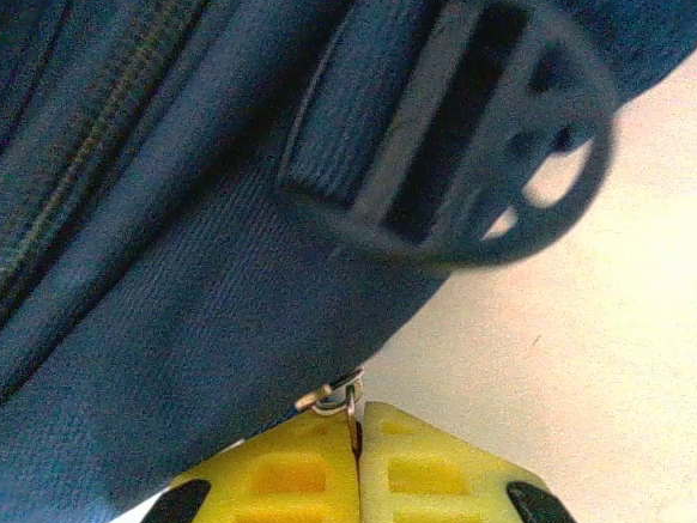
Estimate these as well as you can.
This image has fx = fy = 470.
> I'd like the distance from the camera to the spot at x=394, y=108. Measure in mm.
About 67 millimetres.
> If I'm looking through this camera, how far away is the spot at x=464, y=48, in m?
About 0.067 metres.
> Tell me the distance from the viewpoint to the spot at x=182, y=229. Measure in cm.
About 7.0 centimetres.
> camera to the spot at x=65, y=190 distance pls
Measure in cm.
About 7.0 centimetres.
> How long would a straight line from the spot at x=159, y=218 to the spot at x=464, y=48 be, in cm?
About 5.1 centimetres.
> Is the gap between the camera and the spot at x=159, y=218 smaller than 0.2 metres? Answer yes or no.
Yes.
